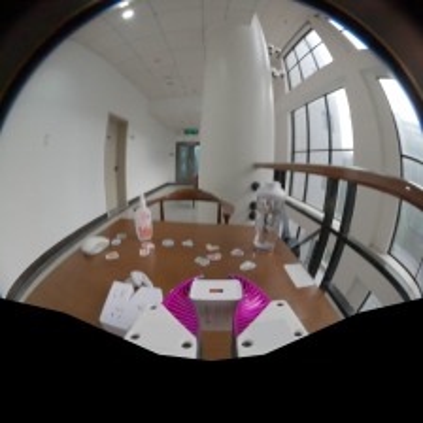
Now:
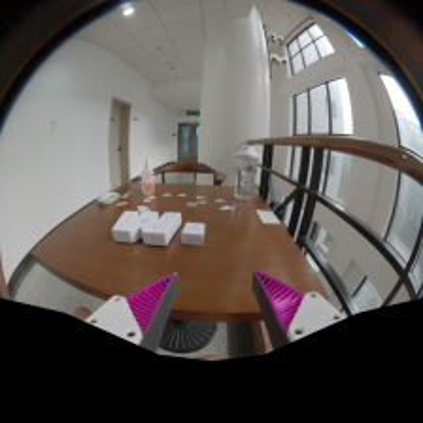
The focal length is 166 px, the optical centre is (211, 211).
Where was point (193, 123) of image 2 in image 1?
[191, 143]
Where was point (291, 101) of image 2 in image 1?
[289, 117]
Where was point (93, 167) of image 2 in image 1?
[88, 187]
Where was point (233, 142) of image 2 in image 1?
[237, 166]
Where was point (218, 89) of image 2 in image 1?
[220, 107]
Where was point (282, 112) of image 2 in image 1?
[280, 129]
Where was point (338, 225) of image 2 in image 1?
hidden
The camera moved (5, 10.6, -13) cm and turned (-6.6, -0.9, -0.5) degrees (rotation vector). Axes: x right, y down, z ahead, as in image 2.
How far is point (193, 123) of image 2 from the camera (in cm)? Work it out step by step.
Same point in image 1: (191, 143)
Lens distortion: too large to triangulate
Estimated depth ~ 643.4 cm
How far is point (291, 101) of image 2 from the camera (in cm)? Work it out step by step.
Same point in image 1: (289, 117)
Lens distortion: too large to triangulate
Estimated depth ~ 491.1 cm
